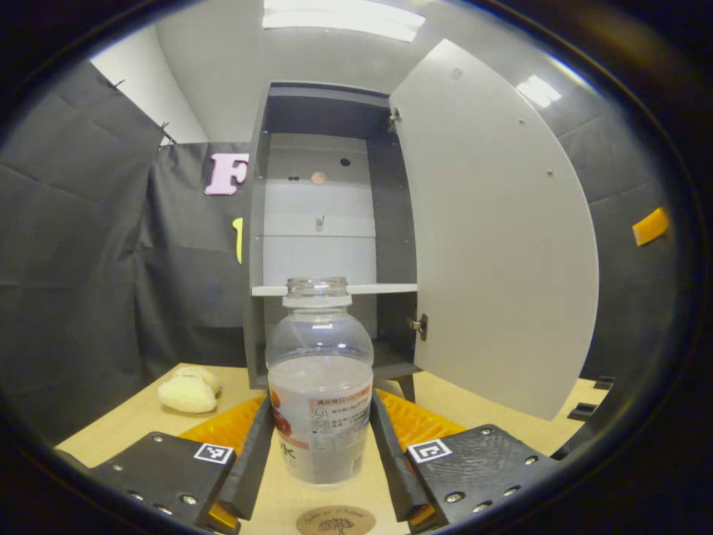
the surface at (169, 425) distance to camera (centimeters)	27.9
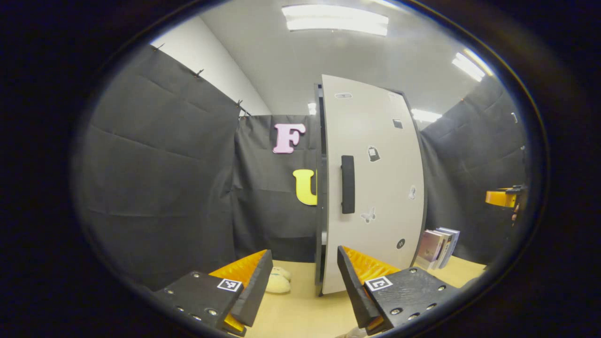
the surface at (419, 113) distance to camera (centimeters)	221.3
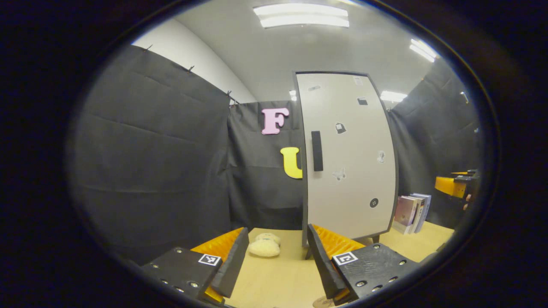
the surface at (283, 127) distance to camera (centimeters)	135.8
